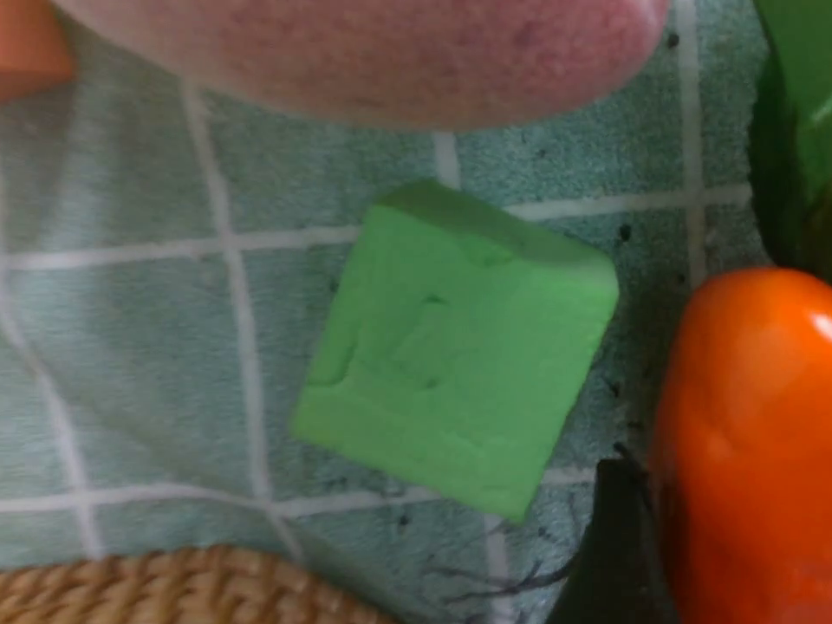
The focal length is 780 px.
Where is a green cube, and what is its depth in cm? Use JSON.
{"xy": [456, 347], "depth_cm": 10.1}
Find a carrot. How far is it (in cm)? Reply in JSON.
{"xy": [802, 443], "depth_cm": 9.7}
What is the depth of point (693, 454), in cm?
10.5
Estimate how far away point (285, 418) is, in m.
0.14
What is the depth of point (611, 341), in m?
0.13
